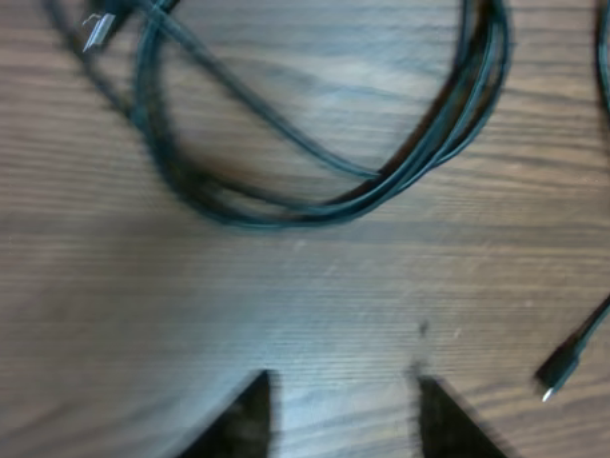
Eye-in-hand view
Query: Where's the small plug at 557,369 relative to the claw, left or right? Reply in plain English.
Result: Right, no doubt.
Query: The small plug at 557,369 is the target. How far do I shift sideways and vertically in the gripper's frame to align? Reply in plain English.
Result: Move 119mm to the right and 104mm down.
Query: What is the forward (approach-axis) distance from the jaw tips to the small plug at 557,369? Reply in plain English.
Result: Approximately 121mm.
